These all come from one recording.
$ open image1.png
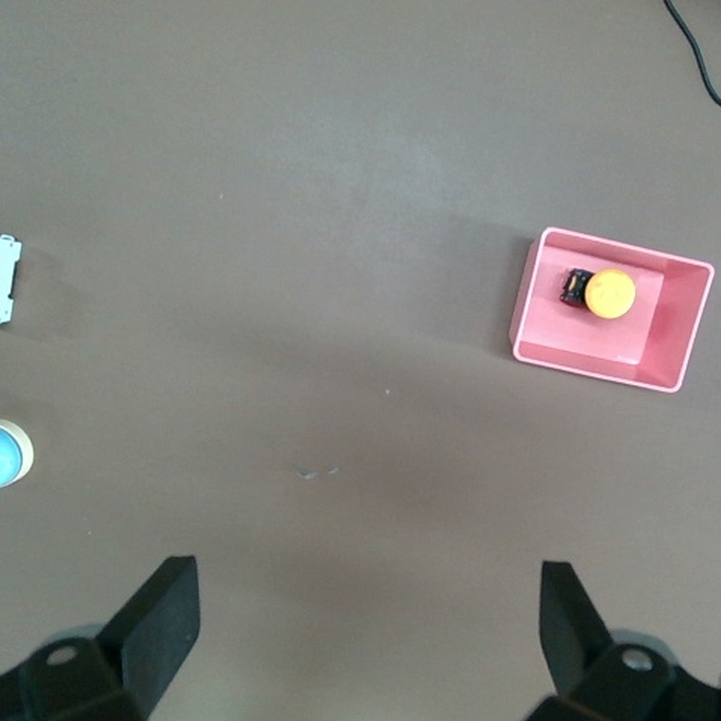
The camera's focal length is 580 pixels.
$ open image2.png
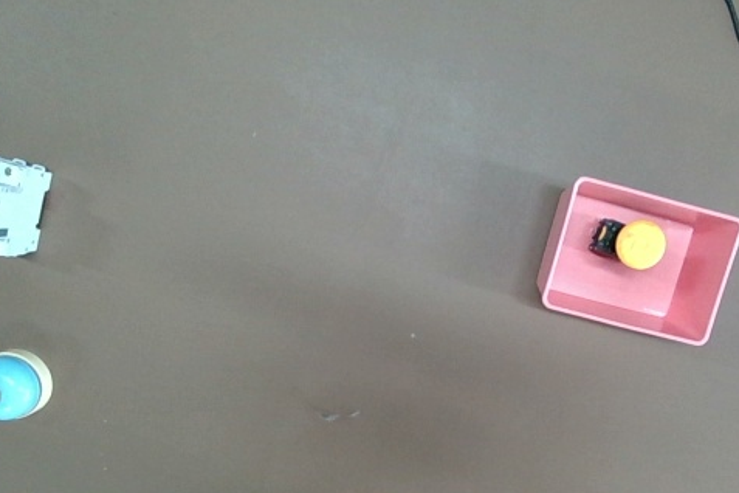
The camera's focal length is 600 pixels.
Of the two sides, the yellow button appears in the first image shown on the right.
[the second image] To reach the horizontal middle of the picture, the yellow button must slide left.
